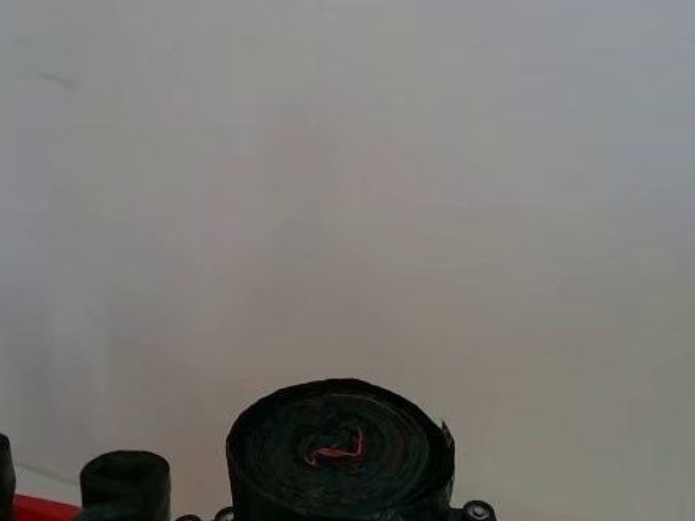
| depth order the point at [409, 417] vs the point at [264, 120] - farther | the point at [264, 120] |
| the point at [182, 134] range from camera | 42.6cm |
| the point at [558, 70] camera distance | 36.0cm |
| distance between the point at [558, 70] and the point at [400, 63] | 9.0cm |
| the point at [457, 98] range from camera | 37.7cm |
